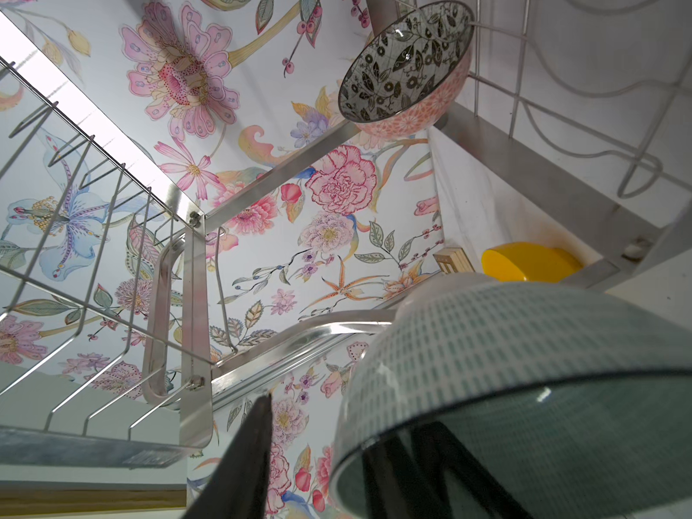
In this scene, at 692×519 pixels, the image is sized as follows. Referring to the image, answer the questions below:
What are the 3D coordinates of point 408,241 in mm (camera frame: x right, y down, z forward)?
(149, -42, 739)

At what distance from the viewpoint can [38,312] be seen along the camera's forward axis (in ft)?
1.601

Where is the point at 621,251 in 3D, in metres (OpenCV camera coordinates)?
(0.147, -0.005, 0.175)

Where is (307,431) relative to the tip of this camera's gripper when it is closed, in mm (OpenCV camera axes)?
(-98, 392, 709)

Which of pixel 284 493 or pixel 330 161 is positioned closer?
pixel 330 161

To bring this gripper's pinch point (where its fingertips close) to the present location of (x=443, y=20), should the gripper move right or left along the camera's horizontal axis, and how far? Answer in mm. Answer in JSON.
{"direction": "right", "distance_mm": 94}

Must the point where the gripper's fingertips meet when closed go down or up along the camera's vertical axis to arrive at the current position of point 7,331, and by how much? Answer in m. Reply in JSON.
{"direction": "down", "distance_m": 0.084}

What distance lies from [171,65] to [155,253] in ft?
1.013

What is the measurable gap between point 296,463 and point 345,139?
77.9cm

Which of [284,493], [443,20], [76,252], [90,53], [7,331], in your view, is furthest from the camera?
[284,493]

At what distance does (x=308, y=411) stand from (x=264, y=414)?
837mm

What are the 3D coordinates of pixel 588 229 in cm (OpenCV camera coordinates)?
(14.0, -1.7, 18.7)

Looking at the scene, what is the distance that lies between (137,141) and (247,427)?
45.1 centimetres

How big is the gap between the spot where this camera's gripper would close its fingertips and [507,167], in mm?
215

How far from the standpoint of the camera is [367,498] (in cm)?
8.2

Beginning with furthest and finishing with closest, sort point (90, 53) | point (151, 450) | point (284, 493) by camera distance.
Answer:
point (284, 493)
point (90, 53)
point (151, 450)

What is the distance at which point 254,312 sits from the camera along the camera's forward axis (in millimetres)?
716

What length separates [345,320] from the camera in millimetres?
212

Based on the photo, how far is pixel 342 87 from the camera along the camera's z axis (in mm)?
278

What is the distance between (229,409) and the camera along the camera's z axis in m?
0.906

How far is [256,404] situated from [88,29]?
43.5cm

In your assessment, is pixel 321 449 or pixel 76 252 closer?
pixel 76 252

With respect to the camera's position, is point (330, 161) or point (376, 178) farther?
point (376, 178)

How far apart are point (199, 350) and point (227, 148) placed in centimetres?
31.7

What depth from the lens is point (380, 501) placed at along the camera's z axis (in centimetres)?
7.1

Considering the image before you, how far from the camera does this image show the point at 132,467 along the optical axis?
0.162 metres

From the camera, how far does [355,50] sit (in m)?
0.408
